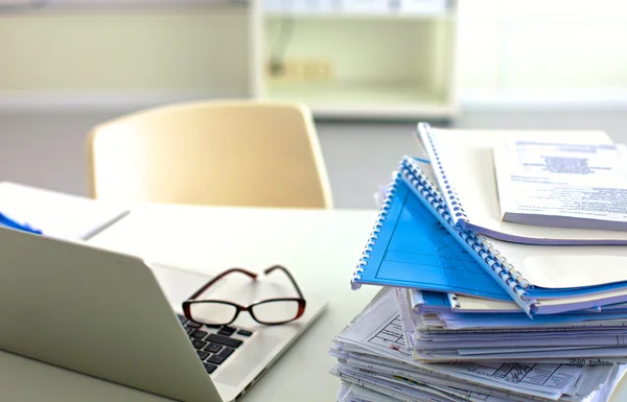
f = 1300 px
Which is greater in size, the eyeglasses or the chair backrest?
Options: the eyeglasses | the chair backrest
the chair backrest
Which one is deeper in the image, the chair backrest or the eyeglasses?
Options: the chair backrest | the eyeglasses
the chair backrest
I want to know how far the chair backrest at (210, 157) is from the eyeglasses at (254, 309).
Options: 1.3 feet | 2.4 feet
2.4 feet
